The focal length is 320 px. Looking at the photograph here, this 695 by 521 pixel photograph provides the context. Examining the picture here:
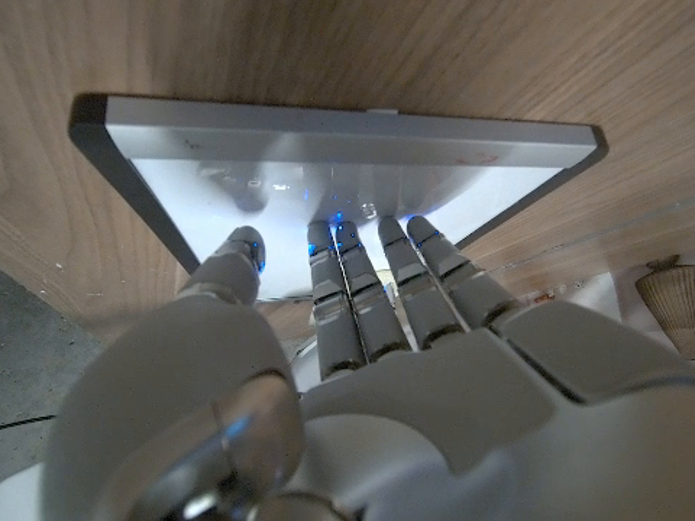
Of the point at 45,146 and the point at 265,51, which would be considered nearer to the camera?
the point at 265,51

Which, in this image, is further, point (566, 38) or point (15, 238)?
point (15, 238)

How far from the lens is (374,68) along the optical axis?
110 mm

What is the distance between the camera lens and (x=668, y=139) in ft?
0.580

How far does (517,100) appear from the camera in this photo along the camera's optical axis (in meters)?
0.133

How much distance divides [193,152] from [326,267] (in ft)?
0.209

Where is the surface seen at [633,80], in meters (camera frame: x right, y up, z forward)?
(0.115, 0.066, 0.131)

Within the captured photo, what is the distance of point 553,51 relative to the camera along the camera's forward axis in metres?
0.113

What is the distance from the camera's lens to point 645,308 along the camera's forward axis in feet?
1.633

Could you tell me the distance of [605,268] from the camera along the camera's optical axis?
1.601 ft

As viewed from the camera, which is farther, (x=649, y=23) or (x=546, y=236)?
(x=546, y=236)

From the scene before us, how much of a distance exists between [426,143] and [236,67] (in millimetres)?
74

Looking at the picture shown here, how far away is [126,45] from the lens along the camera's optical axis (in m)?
0.094

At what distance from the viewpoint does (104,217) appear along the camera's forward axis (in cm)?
17.8

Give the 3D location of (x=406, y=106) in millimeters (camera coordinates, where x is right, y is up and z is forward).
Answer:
(23, 56, 128)

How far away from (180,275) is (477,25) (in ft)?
0.875

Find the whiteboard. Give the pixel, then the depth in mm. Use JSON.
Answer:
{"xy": [325, 172], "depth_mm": 140}

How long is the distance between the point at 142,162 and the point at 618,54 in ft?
0.585
